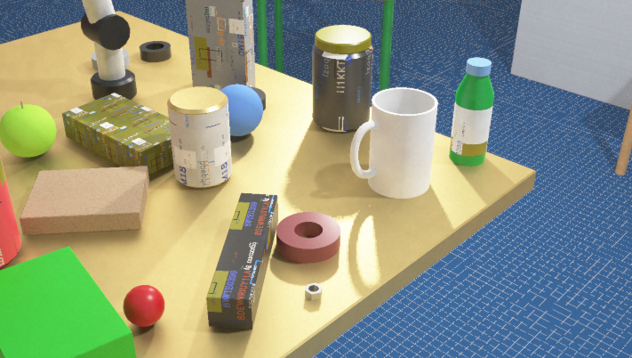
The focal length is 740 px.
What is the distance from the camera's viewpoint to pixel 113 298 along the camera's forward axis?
754 mm

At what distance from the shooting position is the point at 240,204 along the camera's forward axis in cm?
83.8

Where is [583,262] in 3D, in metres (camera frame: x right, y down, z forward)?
(0.649, 0.202, 1.821)

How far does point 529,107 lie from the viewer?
8.409 feet

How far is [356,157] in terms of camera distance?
88.8 centimetres

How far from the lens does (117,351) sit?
648 mm

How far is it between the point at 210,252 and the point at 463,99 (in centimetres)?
37.6

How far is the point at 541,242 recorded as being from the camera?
74.35 inches

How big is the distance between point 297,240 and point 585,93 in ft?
6.857

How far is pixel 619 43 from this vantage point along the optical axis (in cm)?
247.9

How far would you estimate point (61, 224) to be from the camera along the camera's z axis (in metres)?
0.845

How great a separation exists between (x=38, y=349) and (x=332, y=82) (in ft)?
1.808

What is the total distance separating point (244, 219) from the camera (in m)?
0.812

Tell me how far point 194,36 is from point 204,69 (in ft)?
0.174

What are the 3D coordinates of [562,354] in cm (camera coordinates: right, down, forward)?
(50.9, 36.3, 155.0)

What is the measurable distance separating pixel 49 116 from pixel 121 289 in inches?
13.39

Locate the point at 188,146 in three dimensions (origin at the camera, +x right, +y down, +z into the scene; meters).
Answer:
(-0.155, -0.039, 0.902)
